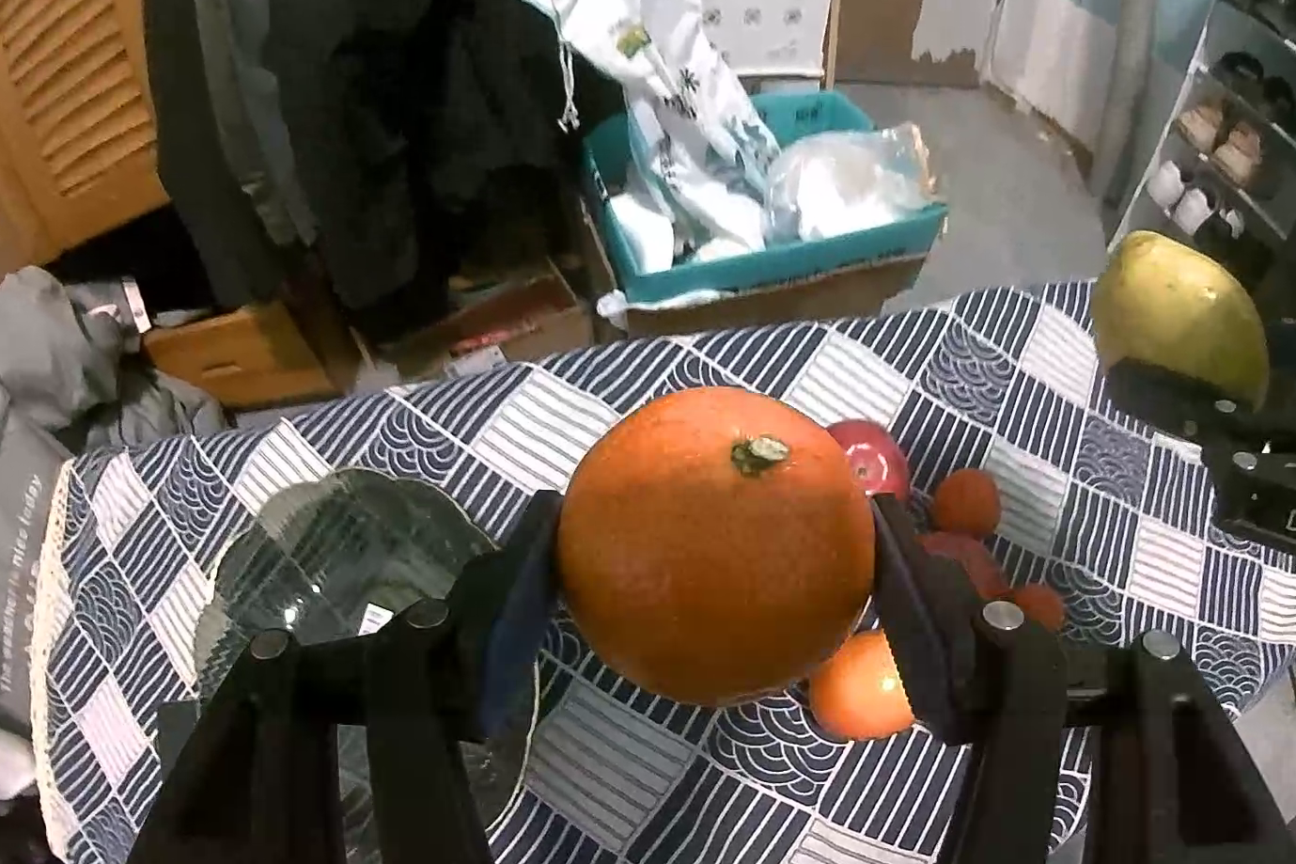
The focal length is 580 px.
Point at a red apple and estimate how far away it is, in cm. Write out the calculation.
Location: (872, 459)
Endpoints: (852, 419), (899, 500)
Size in the image = sqrt((899 - 852)^2 + (500 - 419)^2) = 94 px
True size ≈ 5.3 cm
Distance from the camera = focal length * true size / size in the image = 580 * 5.3 / 94 = 32.7 cm
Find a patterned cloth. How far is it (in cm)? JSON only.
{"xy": [1070, 394], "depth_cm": 41.3}
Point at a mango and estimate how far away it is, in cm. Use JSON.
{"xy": [1176, 300], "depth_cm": 13.9}
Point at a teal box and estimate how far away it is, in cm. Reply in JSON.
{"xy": [771, 271], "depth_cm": 53.5}
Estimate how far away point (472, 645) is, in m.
0.066
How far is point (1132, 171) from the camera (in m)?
1.186
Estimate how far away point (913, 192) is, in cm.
56.1
